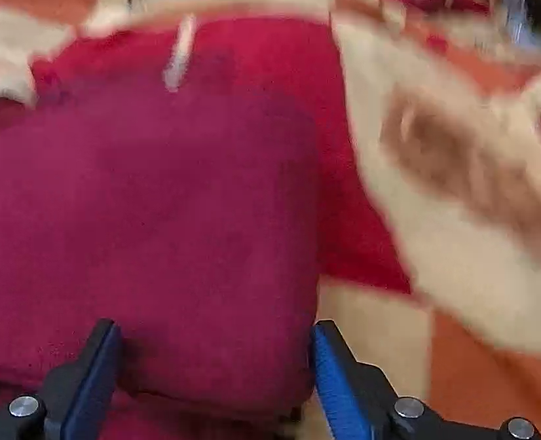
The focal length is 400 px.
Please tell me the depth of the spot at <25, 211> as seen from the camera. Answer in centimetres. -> 14.0
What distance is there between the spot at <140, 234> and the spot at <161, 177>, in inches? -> 1.0
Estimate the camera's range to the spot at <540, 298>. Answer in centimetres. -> 18.0
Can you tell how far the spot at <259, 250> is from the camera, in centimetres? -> 13.0
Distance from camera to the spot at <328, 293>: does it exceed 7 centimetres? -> Yep
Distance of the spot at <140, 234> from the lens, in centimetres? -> 13.3
